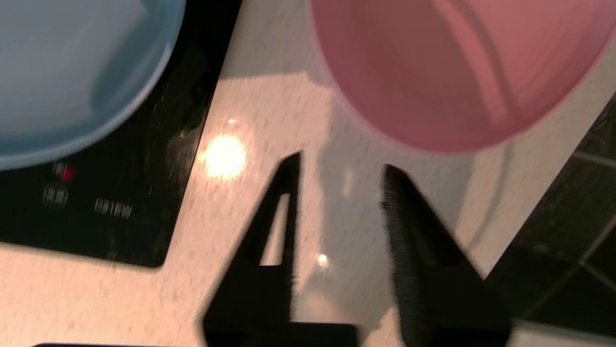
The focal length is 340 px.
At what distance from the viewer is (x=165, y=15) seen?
0.535ft

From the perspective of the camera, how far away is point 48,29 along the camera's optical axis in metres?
0.165

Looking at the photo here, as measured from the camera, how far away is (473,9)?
0.209 metres

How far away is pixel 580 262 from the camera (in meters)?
0.650

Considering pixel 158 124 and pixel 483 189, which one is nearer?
pixel 158 124

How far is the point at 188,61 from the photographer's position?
0.189 m

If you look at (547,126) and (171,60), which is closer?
(171,60)

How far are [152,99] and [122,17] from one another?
4.3 cm

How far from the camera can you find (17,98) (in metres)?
0.167

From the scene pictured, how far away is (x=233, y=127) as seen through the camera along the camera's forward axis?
0.205m

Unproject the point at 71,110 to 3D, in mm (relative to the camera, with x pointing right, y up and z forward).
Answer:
(-121, 32, 173)

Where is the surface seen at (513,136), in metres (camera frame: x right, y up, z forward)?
(0.139, 0.025, 0.225)

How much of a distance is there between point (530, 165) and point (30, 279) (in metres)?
0.374

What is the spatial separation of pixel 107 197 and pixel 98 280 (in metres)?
0.066

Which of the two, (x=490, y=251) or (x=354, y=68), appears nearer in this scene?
(x=354, y=68)

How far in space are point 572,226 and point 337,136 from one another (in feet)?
2.032

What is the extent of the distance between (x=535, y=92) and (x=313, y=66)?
15.4 centimetres

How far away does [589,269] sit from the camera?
65.6cm

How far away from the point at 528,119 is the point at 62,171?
294 mm

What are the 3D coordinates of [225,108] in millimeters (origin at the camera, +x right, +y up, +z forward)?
(-48, 38, 200)

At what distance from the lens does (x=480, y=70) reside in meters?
0.225
